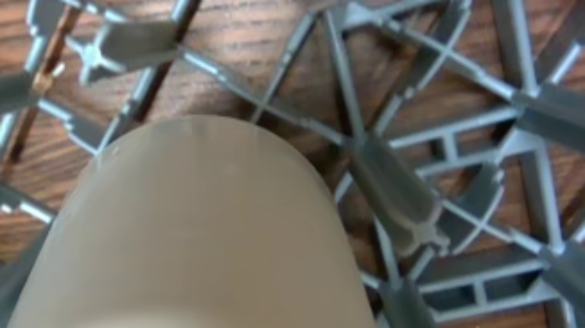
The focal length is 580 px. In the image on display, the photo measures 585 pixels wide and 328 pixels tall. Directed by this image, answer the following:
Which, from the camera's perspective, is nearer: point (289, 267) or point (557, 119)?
point (289, 267)

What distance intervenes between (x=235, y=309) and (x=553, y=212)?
0.16 metres

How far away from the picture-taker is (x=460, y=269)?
21.0 centimetres

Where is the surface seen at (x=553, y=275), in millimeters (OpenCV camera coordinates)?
(82, 36, 202)

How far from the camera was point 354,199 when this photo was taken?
203mm

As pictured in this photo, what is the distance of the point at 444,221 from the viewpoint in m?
0.19

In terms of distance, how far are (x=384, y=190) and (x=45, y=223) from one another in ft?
0.44

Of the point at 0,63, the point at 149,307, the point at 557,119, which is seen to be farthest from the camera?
the point at 0,63

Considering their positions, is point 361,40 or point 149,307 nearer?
point 149,307

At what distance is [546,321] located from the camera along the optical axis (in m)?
0.23

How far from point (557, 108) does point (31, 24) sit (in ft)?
0.50

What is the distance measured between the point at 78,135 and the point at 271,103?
0.212 feet

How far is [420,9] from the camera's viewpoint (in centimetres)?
19.1

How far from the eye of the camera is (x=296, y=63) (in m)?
0.20

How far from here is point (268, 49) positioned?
0.659 feet

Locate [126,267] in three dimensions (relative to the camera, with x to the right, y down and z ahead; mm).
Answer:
(-21, 13, 72)

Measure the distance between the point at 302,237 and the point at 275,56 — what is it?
12.2cm

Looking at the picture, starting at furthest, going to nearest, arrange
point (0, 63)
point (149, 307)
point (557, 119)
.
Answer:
point (0, 63) > point (557, 119) > point (149, 307)

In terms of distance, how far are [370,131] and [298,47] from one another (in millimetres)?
36

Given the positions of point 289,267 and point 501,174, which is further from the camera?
point 501,174

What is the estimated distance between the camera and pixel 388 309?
20.4 cm

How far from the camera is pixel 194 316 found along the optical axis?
0.06 meters

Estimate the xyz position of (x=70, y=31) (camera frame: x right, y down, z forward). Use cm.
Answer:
(-7.6, -4.6, 19.5)
